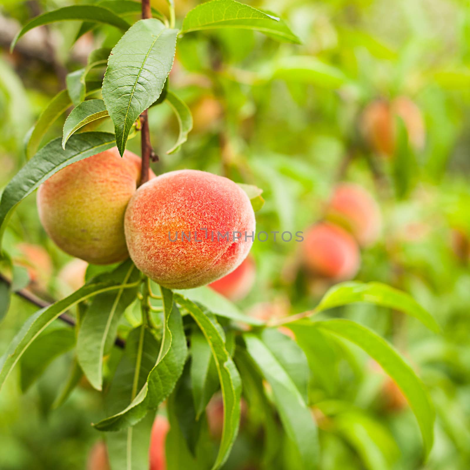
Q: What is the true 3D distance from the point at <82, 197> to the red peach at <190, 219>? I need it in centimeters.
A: approx. 6.8 centimeters
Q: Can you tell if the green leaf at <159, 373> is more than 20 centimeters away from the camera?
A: yes
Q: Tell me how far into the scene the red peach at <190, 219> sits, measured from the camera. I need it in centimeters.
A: approx. 36.9 centimeters
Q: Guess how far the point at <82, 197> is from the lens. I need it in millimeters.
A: approx. 393 millimeters
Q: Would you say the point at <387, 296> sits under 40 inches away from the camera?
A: yes
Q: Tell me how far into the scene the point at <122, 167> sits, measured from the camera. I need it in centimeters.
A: approx. 40.3 centimeters
